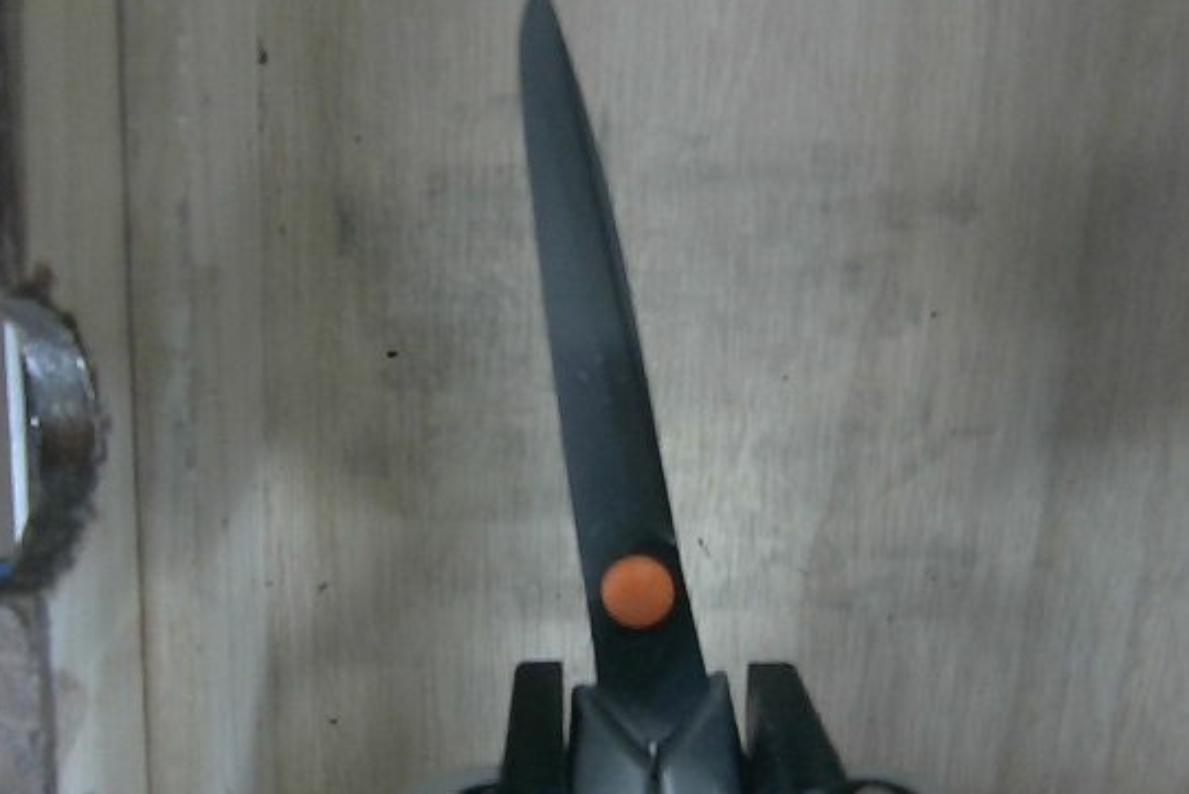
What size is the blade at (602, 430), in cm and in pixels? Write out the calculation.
Actual span ~ 10.5 cm
Endpoints: (523, 24), (663, 736)
Apparent span = sqrt((663 - 523)**2 + (736 - 24)**2) = 726 px
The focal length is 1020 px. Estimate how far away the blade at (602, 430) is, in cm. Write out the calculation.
Depth = focal length * actual span / apparent span = 1020 * 10.5 / 726 = 14.8 cm
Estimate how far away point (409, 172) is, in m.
0.19
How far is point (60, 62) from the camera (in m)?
0.13
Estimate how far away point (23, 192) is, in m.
0.13
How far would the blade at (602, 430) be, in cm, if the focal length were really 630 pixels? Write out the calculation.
Depth = focal length * actual span / apparent span = 630 * 10.5 / 726 = 9.1 cm
